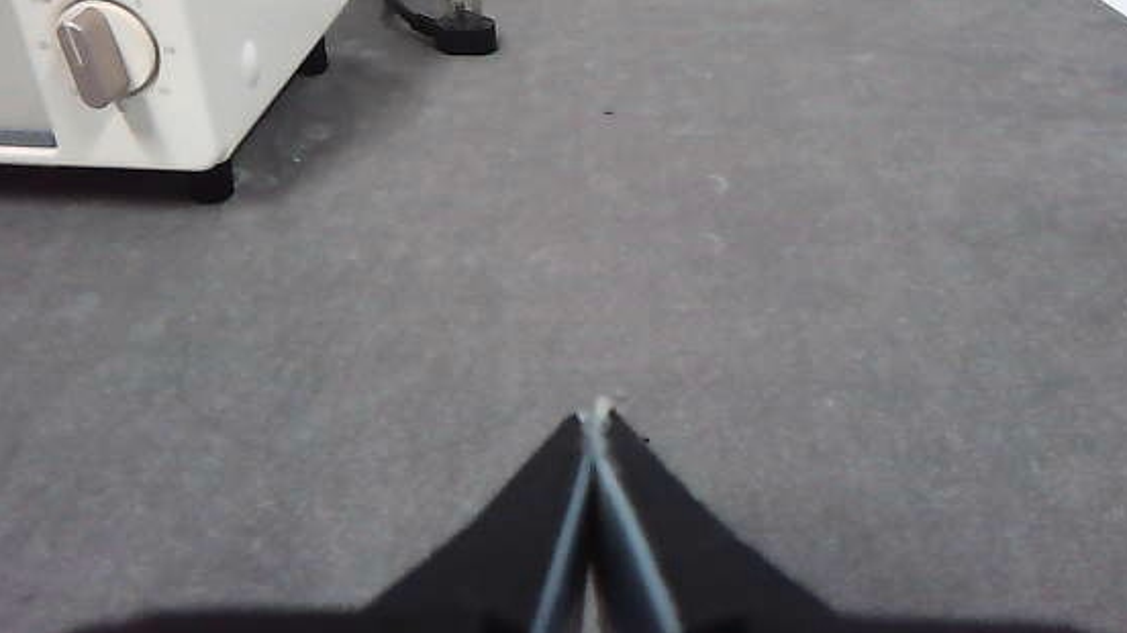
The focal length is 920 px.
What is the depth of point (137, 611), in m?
0.23
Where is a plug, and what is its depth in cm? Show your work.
Position in the image: (468, 33)
Opposite edges: (437, 21), (493, 21)
Size in pixels = 493 - 437 = 56 px
Actual size ≈ 3.4 cm
Distance = focal length × actual size / size in pixels = 920 × 3.4 / 56 = 55.9 cm
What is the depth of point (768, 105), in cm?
50.5
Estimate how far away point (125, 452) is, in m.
0.28
